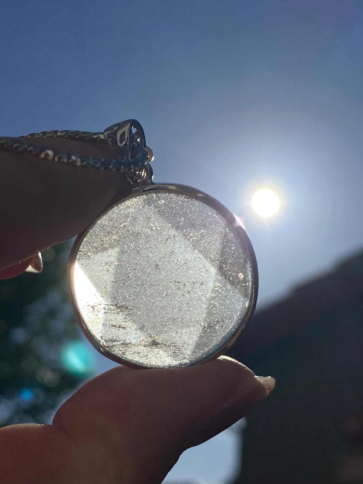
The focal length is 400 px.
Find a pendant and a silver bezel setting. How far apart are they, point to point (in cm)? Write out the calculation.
Pendant: at (161, 273), depth ~ 6.1 cm
Silver bezel setting: at (210, 204), depth ~ 6.1 cm
Offset across the image ~ 1.3 cm
Depth offset = 6.1 - 6.1 = 0.0 cm
Straight-line distance = sqrt(offset across the image**2 + depth offset**2) = sqrt(1.3**2 + 0.0**2) = 1.3 cm
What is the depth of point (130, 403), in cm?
5.1
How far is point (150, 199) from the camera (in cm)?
6.2
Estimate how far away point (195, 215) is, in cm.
6.2
